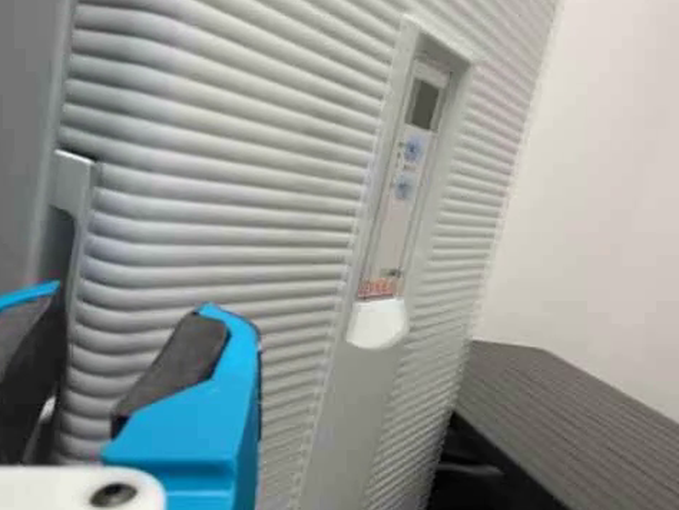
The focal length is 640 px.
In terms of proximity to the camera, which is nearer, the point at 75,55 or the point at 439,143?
the point at 75,55

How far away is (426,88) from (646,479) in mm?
291

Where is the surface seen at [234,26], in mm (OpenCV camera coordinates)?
(-31, -67, 188)

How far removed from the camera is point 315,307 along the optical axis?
0.859ft

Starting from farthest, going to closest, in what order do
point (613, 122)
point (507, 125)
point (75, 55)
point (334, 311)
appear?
point (613, 122), point (507, 125), point (334, 311), point (75, 55)

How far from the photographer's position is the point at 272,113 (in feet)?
0.69

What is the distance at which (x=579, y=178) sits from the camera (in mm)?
789

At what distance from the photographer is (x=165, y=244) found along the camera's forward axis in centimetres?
18.9

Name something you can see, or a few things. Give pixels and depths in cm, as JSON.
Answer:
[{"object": "side handle", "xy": [73, 182], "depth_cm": 18.3}]

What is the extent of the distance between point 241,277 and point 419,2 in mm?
132

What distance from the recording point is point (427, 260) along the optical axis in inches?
13.26

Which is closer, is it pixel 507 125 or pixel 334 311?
pixel 334 311

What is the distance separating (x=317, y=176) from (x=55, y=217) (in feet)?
0.30

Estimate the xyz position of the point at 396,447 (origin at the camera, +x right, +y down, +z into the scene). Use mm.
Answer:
(33, 111, 373)

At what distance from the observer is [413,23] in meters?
0.26

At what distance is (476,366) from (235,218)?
0.40 m

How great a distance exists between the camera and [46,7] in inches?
7.36

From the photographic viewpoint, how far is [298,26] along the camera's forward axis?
0.21 meters
